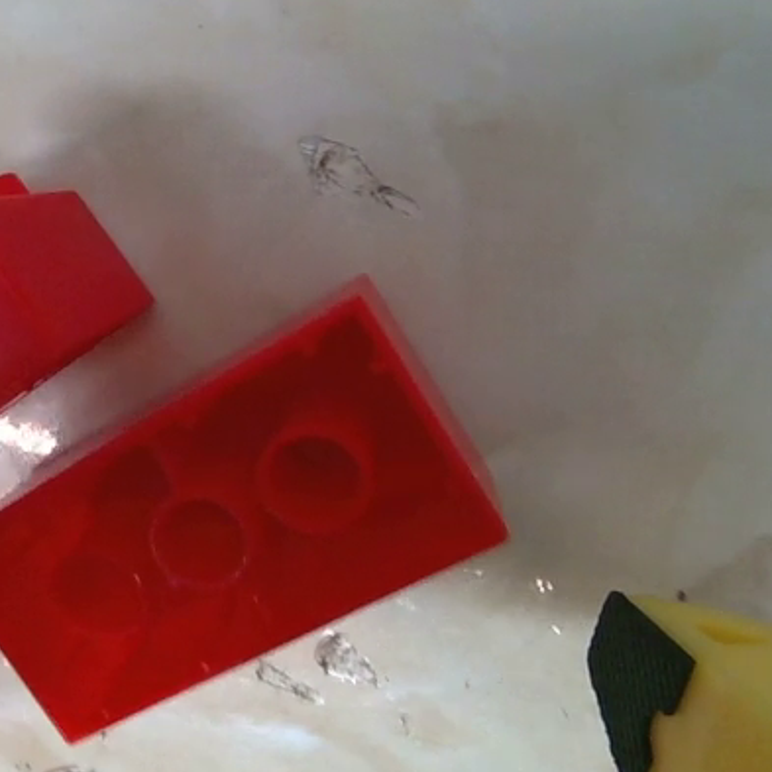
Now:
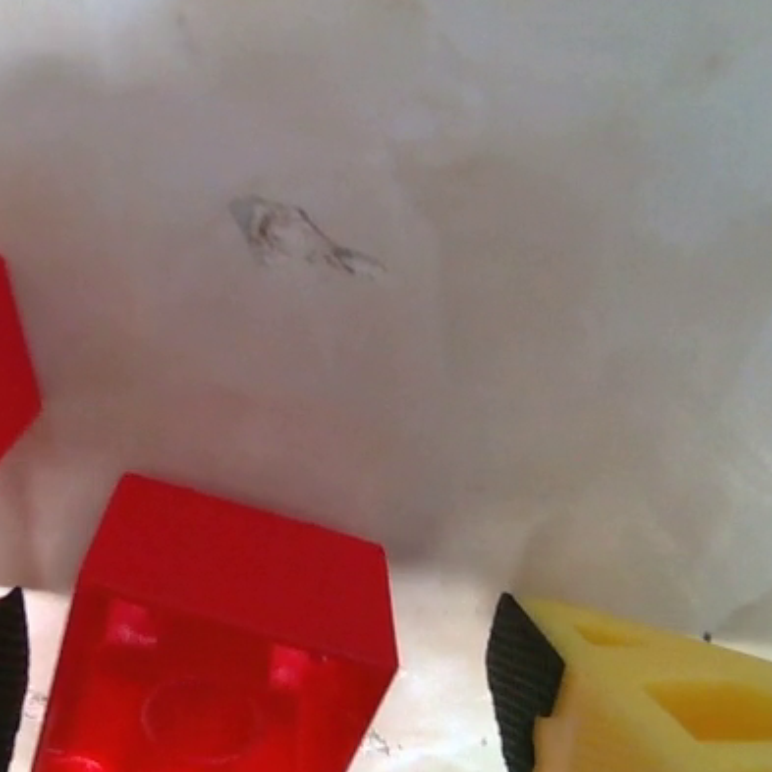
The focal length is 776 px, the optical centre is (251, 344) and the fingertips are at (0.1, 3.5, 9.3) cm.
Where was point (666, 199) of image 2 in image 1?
[656, 168]
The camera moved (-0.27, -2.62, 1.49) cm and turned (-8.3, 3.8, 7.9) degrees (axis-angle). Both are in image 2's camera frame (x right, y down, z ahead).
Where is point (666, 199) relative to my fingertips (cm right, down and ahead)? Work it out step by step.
Same point in image 1: (656, 168)
Lens distortion: small
Without the rotation = (656, 168) rotated by (8.3, -3.8, -7.9) degrees = (575, 0)
Disparity in y = 0 − 199 = -199 px
Pixels from centre = 0 − 344 = -344 px
Depth = (focal length × move down − pixels from centre × move ahead) / disparity = (776 × (-2.62) − (-344) × 1.49) / (-199) = (-2033.12 − (-512.56)) / (-199) = -1520.56 / (-199) = 7.6 cm
Right of the camera = (x − centre x) × depth / focal length = (666 − 251) × 7.6 / 776 = 4.1 cm
Down from the camera = (y − centre y) × depth / focal length = (199 − 344) × 7.6 / 776 = -1.4 cm
From the fingertips = (right, down, depth) − fingertips = (4.1, -1.4, 7.6) − (0.1, 3.5, 9.3) = (4.0, -4.9, -1.7) cm
Between the fingers? no
